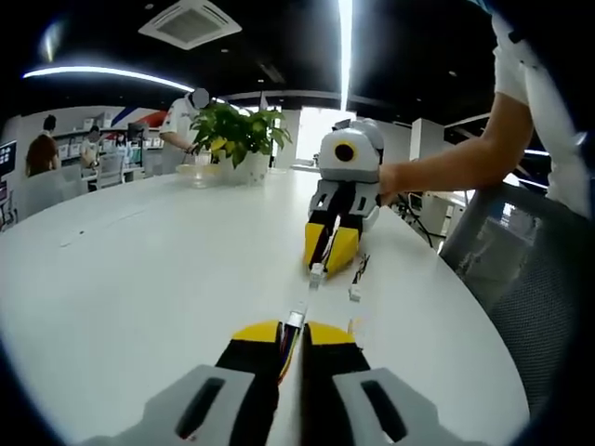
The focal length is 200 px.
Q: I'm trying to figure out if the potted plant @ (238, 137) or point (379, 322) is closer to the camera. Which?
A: Pretty sure it's point (379, 322).
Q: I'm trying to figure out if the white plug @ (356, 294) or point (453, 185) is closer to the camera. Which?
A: Pretty sure it's the white plug @ (356, 294).
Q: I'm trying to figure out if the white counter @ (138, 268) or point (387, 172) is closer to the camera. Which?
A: Pretty sure it's the white counter @ (138, 268).
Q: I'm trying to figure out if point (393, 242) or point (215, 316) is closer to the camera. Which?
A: Pretty sure it's point (215, 316).
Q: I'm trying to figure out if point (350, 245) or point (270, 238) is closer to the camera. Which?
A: Pretty sure it's point (350, 245).
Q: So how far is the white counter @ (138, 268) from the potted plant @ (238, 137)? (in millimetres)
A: Straight line: 566 millimetres.
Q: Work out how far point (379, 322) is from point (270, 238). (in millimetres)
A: I get 180 millimetres.
